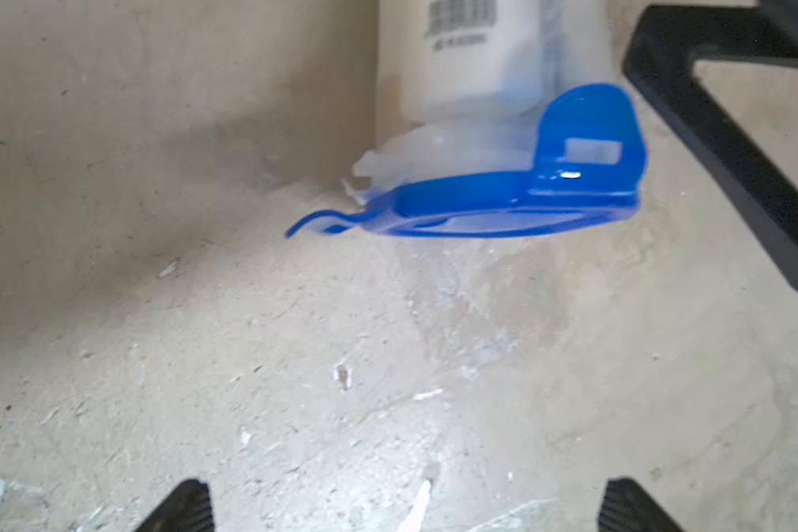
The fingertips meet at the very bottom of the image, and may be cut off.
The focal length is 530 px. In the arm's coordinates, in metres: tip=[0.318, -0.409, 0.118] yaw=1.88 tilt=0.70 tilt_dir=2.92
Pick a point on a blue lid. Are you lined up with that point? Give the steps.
Blue lid: pixel (577, 189)
Going straight down, the gripper lands at: (299, 397)
Error right in the picture: about 0.052 m
Error up in the picture: about 0.061 m
Picture right, in the arm's axes = (cos(yaw), sin(yaw)) = (cos(1.88), sin(1.88)) = (-0.304, 0.953)
Picture up, in the arm's axes = (-sin(yaw), cos(yaw)) = (-0.953, -0.304)
Move = error right * picture right + error up * picture up = 0.052 * (-0.304, 0.953) + 0.061 * (-0.953, -0.304) = (-0.074, 0.031) m
Target = tip + move = (0.318, -0.409) + (-0.074, 0.031) = (0.244, -0.378) m
Length of the move = sqrt((-0.074)^2 + 0.031^2) = 0.080 m
Lined up (within 0.02 m)? 0.080 >= 0.02, so no
